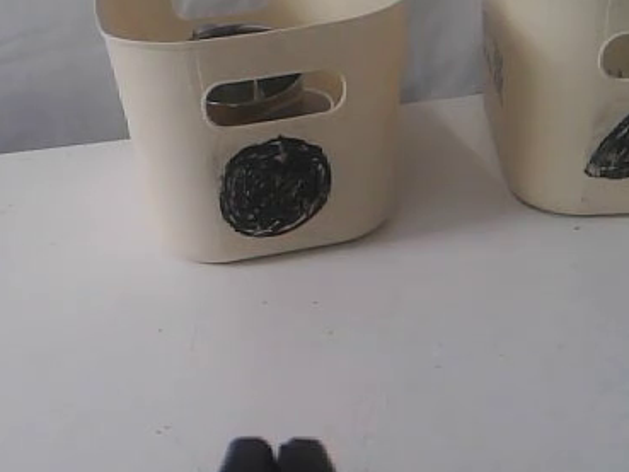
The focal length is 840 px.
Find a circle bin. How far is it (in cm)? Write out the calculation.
Location: (246, 184)
Opposite edges: (127, 117), (399, 78)
Size in the image = √((399 − 127)² + (117 − 78)²) = 275 px
Physical size ≈ 15.6 cm
Depth = focal length × physical size ÷ size in the image = 840 × 15.6 ÷ 275 = 47.7 cm
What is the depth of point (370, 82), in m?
0.469
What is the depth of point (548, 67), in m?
0.474
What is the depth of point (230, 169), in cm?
47.9
